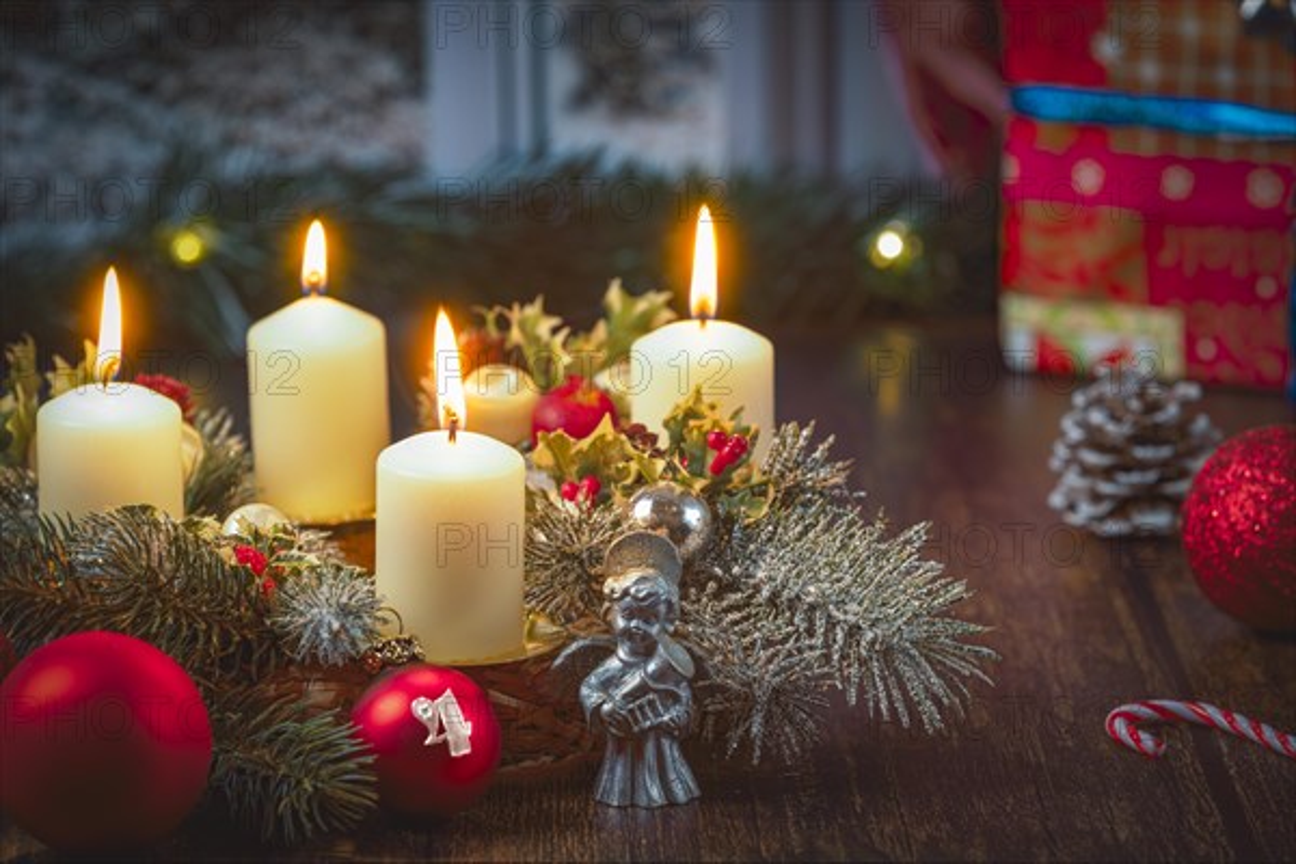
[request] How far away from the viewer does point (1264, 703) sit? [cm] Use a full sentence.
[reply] The estimated depth of point (1264, 703) from the camera is 121.8 centimetres.
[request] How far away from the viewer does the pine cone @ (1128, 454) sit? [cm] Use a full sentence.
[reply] The estimated depth of the pine cone @ (1128, 454) from the camera is 142.6 centimetres.
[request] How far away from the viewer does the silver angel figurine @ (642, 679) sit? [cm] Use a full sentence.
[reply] The estimated depth of the silver angel figurine @ (642, 679) from the camera is 106.0 centimetres.
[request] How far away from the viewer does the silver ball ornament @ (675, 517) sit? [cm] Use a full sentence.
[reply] The estimated depth of the silver ball ornament @ (675, 517) from the camera is 109.0 centimetres.
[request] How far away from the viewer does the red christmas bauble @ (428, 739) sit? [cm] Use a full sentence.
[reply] The estimated depth of the red christmas bauble @ (428, 739) from the camera is 104.9 centimetres.
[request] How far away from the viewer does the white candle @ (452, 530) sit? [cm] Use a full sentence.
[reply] The estimated depth of the white candle @ (452, 530) from the camera is 107.7 centimetres.
